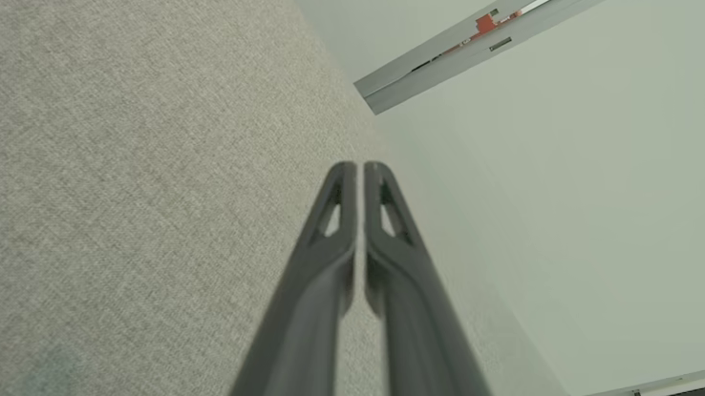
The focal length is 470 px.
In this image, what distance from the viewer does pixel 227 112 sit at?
25.4 cm

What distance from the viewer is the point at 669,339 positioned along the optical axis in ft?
3.469

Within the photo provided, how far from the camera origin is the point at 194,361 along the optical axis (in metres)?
0.188

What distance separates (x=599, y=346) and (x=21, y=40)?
123.0 cm

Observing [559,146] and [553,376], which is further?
[559,146]

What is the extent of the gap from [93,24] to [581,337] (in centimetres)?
116.5

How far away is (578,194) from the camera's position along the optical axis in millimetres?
856

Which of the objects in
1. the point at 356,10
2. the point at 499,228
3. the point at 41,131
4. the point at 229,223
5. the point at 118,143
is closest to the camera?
the point at 41,131

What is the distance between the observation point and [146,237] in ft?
0.616

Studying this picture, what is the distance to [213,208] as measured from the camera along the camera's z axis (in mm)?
221

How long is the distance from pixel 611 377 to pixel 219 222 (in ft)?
4.077

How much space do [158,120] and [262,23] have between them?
0.488ft

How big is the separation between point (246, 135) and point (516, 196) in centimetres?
71.7

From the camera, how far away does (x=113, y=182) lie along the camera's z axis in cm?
18.3

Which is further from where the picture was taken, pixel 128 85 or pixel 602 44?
pixel 602 44

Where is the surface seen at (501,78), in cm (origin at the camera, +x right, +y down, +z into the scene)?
(23.9, -19.3, 74.1)

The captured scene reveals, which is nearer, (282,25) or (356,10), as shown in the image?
(282,25)

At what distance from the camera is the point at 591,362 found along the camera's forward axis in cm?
114.4

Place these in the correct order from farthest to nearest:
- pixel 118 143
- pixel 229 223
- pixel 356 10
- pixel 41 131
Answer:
pixel 356 10, pixel 229 223, pixel 118 143, pixel 41 131

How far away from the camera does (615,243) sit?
36.07 inches

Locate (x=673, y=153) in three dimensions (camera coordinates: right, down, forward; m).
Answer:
(0.539, -0.075, 0.779)

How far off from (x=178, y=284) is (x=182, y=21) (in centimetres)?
14.8

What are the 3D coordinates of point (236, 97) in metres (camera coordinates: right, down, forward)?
(-0.066, -0.058, 0.264)
